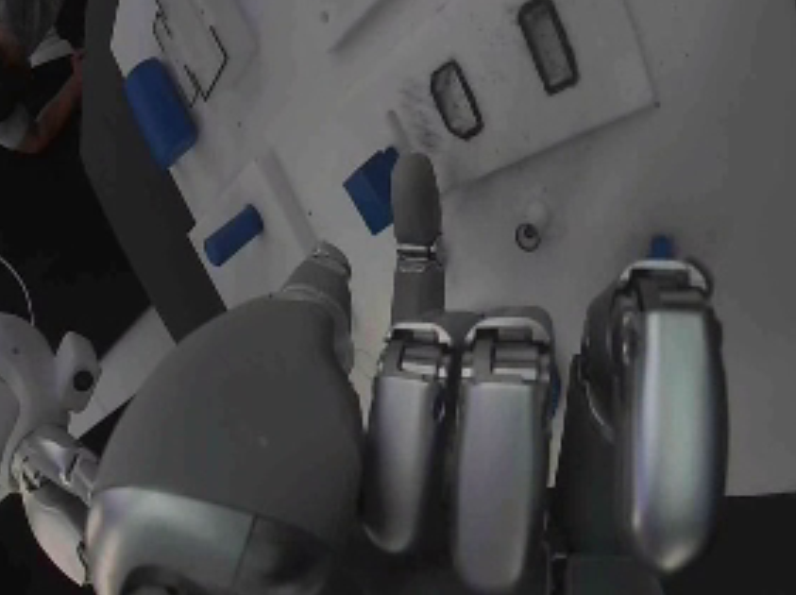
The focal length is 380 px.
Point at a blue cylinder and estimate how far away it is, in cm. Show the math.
Position in the image: (165, 123)
Opposite edges: (137, 66), (181, 155)
Size in the image = sqrt((181 - 137)^2 + (155 - 66)^2) = 99 px
Actual size: about 6.0 cm
Distance from the camera = focal length * actual size / size in the image = 380 * 6.0 / 99 = 23.0 cm
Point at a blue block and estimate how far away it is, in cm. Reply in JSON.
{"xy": [369, 188], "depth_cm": 14.0}
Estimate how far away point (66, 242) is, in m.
1.223
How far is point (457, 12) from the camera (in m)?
0.110
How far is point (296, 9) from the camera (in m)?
0.158
